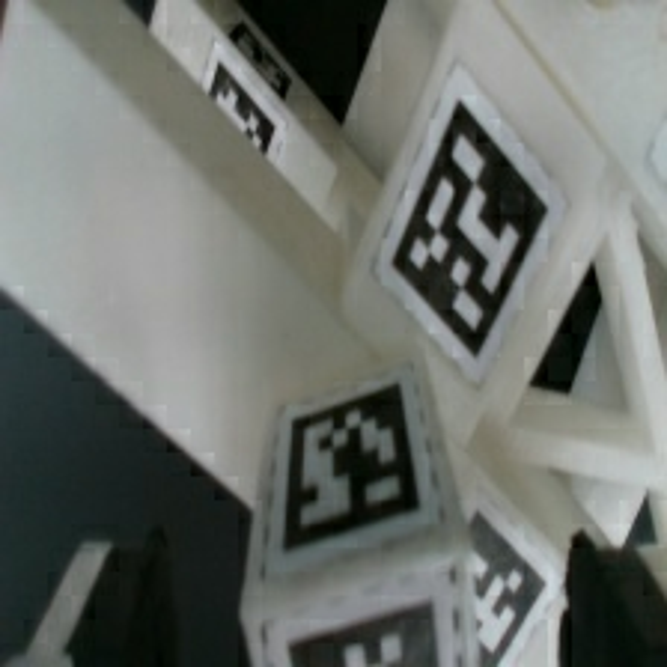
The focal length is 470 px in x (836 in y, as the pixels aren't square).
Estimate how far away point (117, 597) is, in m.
0.07
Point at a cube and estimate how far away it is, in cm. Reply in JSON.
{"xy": [358, 546], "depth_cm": 6.1}
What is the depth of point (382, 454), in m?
0.07
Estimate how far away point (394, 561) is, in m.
0.06
